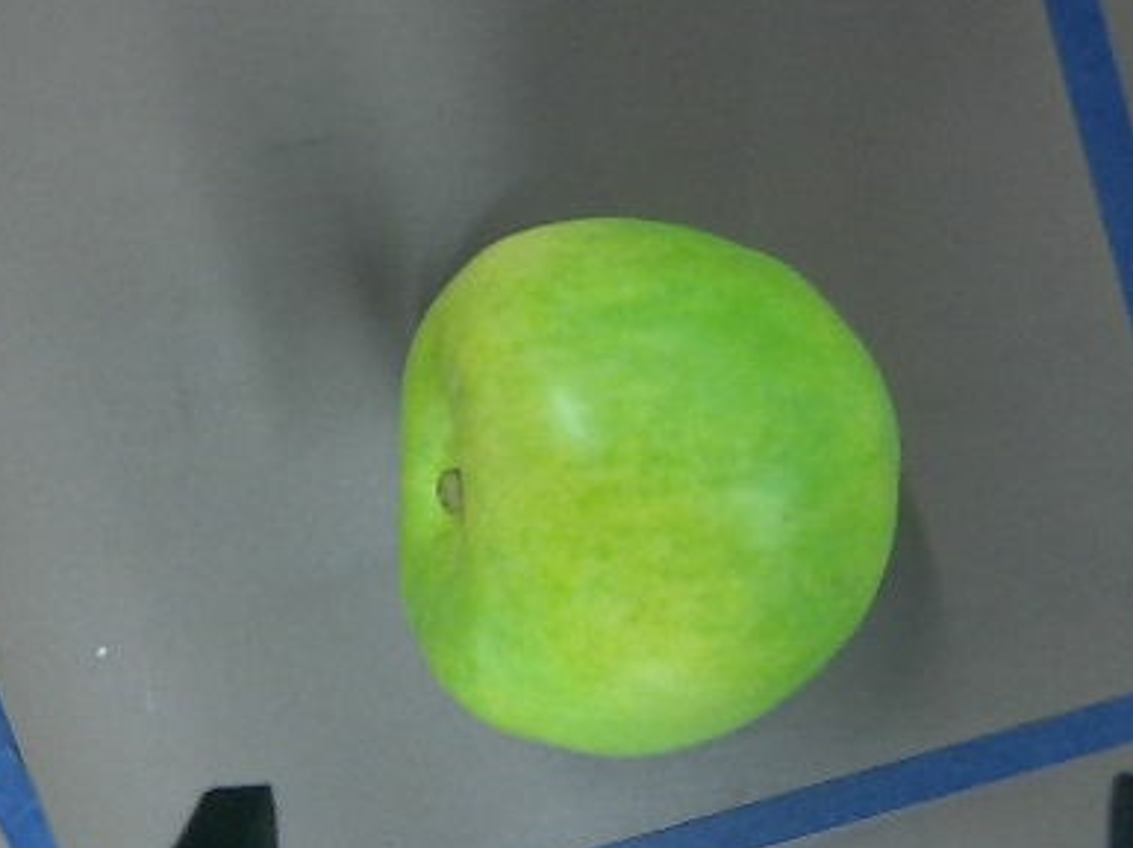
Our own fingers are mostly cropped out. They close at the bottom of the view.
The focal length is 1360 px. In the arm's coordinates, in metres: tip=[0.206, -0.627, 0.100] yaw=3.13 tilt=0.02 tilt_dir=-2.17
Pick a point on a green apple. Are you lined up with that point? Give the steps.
Green apple: pixel (651, 431)
Going straight down, the gripper lands at: (668, 719)
Error right in the picture ≈ -0.001 m
Error up in the picture ≈ 0.041 m
Picture right, in the arm's axes = (cos(yaw), sin(yaw)) = (cos(3.13), sin(3.13)) = (-1.000, 0.012)
Picture up, in the arm's axes = (-sin(yaw), cos(yaw)) = (-0.012, -1.000)
Move = error right × picture right + error up × picture up = -0.001 × (-1.000, 0.012) + 0.041 × (-0.012, -1.000) = (0.001, -0.041) m
Target = tip + move = (0.206, -0.627) + (0.001, -0.041) = (0.207, -0.668) m
Distance to move = √(0.001² + (-0.041)²) = 0.041 m
Lined up (within 0.02 m)? 0.041 ≥ 0.02, so no
